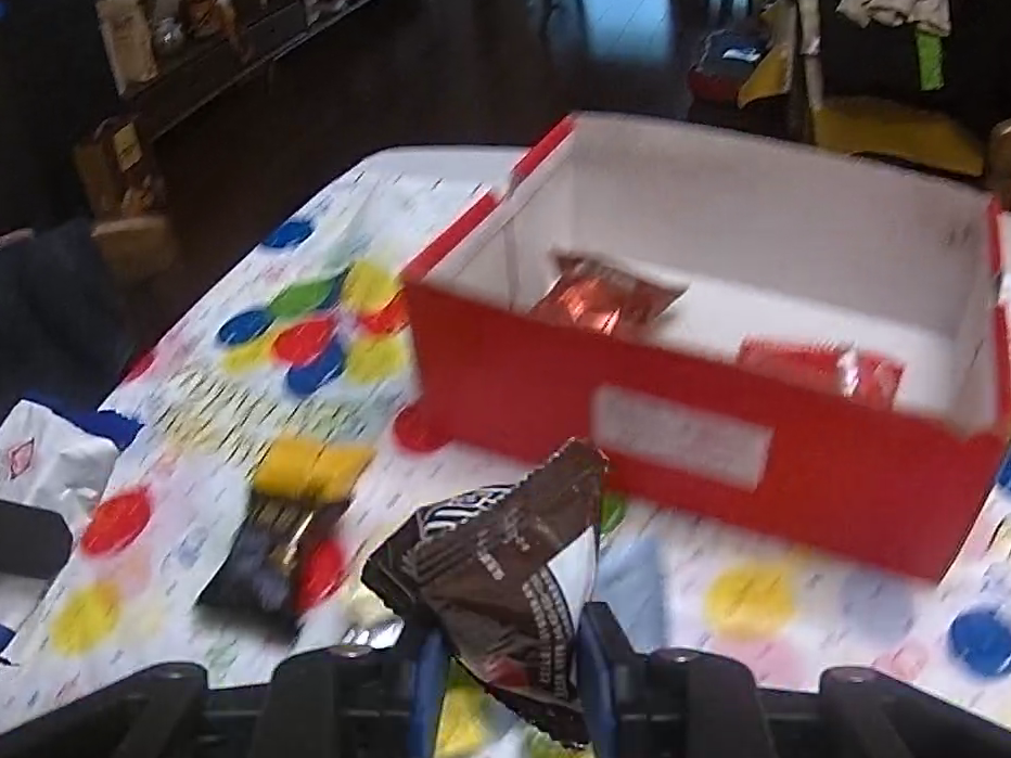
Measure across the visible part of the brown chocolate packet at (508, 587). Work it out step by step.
True size ~ 2.9 cm
Edges: (406, 580), (590, 593)
Apparent size = sqrt((590 - 406)**2 + (593 - 580)**2) = 184 px
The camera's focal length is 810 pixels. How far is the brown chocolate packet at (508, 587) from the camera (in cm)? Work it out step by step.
Depth = focal length * true size / apparent size = 810 * 2.9 / 184 = 12.8 cm
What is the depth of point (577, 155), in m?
0.52
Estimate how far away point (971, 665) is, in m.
0.32
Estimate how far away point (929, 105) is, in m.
1.71
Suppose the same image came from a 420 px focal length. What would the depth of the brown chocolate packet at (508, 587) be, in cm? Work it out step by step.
Depth = focal length * true size / apparent size = 420 * 2.9 / 184 = 6.6 cm
